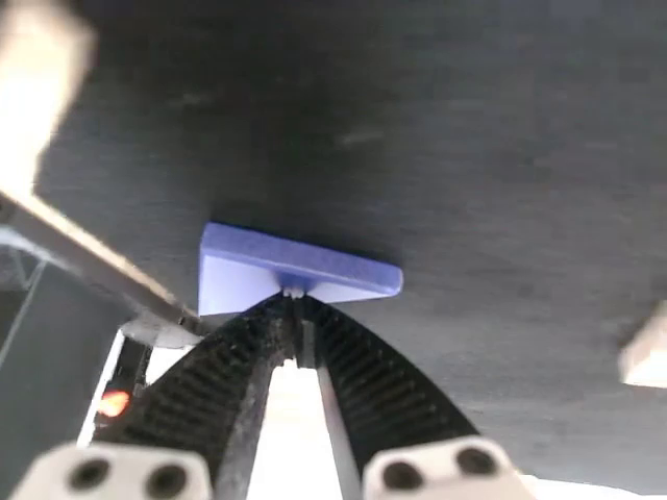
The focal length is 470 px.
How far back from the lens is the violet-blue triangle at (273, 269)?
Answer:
4.1 inches
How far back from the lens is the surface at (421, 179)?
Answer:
3.1 inches
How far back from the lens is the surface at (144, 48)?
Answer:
2.4 inches
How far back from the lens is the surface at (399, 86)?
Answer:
2.5 inches
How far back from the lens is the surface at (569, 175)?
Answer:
2.9 inches
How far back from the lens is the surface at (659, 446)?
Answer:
10.9 inches
